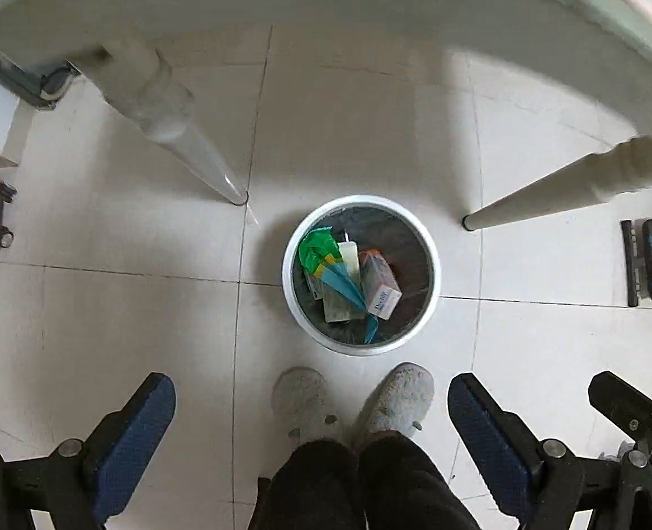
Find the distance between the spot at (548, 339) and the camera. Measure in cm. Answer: Roughly 58.5 centimeters.
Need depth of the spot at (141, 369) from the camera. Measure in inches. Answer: Close to 20.7 inches.
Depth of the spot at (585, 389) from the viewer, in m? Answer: It's roughly 0.594 meters from the lens.
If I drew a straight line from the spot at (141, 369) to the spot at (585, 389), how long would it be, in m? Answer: I get 0.946 meters.
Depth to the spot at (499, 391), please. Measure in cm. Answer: 56.4 centimeters, roughly.
